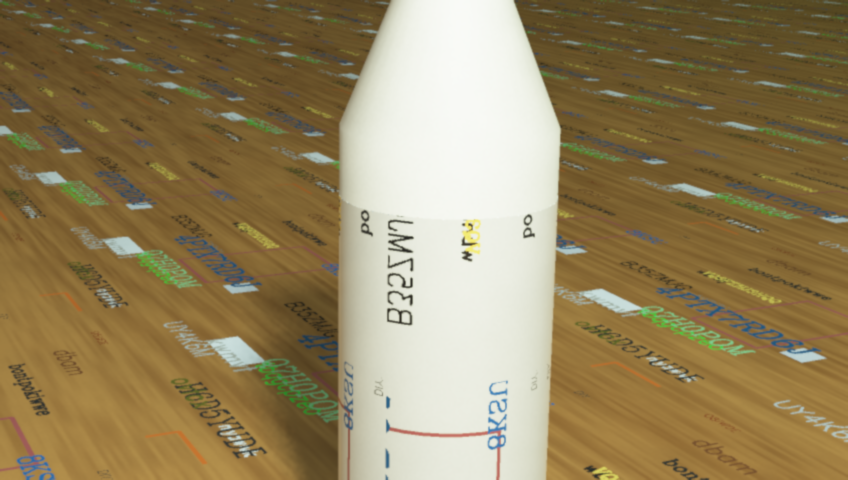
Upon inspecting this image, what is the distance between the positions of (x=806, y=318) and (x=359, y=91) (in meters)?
0.31

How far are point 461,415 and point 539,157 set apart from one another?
0.06 m

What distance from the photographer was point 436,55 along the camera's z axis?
312 mm

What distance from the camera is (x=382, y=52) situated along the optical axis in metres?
0.32

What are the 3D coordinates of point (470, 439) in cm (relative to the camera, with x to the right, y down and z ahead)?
(1.1, 4.7, 32.7)

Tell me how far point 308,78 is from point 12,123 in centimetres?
31.3

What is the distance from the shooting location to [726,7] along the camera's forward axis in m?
1.99

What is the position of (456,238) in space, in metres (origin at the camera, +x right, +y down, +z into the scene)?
(0.007, 0.000, 0.314)

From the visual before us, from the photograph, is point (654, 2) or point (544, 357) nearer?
point (544, 357)

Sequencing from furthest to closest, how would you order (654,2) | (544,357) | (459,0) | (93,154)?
(654,2), (93,154), (544,357), (459,0)

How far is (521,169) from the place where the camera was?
0.32 m

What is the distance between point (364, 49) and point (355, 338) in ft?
3.70

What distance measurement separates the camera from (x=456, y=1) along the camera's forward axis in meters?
0.31

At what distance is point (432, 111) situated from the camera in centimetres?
31.0

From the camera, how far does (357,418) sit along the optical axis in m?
0.34

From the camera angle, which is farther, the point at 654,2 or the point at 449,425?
the point at 654,2

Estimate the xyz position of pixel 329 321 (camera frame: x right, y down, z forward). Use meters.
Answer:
(-0.038, 0.033, 0.560)

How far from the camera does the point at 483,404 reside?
0.33 metres

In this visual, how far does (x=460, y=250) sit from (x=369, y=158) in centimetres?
2.9

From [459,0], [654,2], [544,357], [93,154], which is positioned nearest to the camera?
[459,0]

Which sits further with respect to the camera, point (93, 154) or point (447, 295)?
point (93, 154)

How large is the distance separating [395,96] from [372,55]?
16 mm

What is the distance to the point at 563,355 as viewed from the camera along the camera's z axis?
1.722 ft
